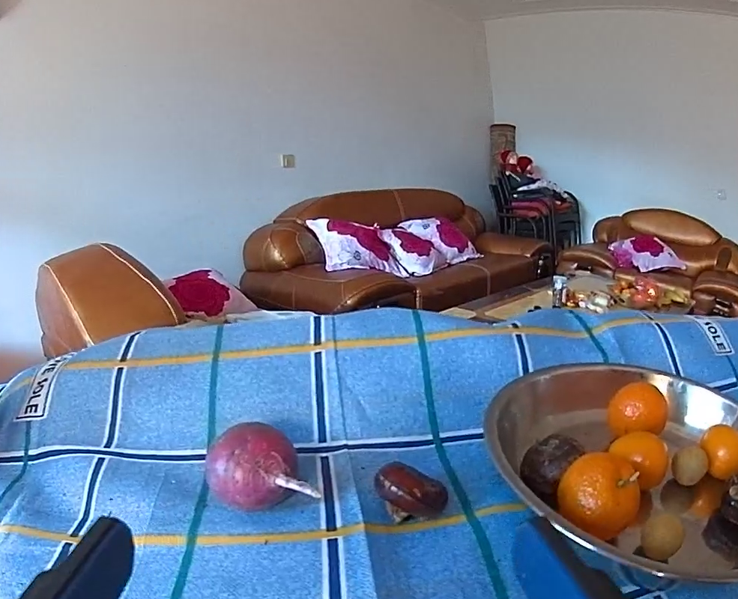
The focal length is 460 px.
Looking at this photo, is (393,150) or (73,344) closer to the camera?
(73,344)

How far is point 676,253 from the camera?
9.634 feet

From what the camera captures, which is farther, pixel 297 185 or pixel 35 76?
pixel 297 185

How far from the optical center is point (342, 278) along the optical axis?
2.21m

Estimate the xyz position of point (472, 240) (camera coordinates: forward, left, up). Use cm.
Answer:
(349.8, -80.1, 47.3)

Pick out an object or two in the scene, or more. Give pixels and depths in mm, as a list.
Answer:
- bowl (500, 418): 268 mm

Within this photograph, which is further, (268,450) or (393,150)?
(393,150)

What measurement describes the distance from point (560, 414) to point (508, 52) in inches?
190.54

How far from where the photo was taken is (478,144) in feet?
13.83

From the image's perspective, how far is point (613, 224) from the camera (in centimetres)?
349.1

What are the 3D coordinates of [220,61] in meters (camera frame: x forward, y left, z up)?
(2.423, 0.833, 1.489)

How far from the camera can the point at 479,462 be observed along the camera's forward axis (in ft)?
0.92

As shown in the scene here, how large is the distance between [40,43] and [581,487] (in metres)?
2.75

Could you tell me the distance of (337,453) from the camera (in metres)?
0.29

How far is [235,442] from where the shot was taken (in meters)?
0.23

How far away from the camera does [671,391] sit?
309 mm

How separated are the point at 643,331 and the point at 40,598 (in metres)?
0.44

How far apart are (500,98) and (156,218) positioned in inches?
141.72
